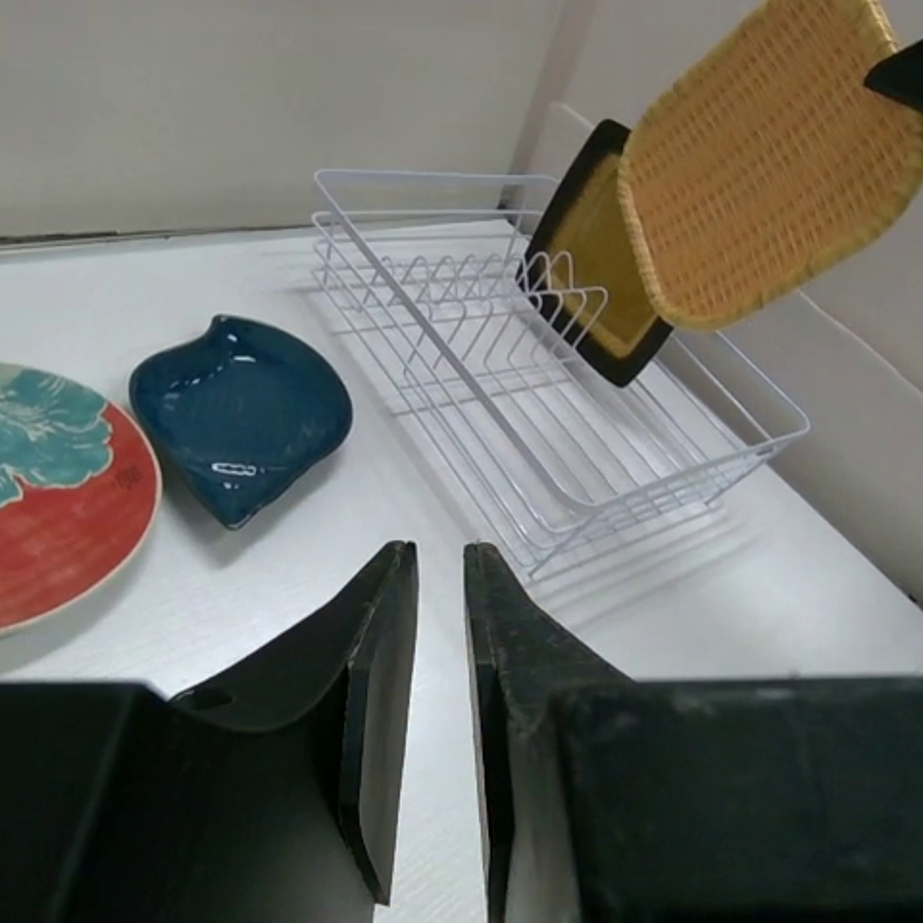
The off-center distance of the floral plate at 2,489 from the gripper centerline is 28.1 centimeters left.
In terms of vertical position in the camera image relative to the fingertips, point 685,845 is further down.
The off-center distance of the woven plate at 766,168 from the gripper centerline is 19.8 centimeters right.
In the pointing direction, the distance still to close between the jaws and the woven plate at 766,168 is 36.8 centimeters.
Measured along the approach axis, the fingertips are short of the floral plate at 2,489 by 20.2 centimeters.
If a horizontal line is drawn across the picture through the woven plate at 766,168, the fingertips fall below it.
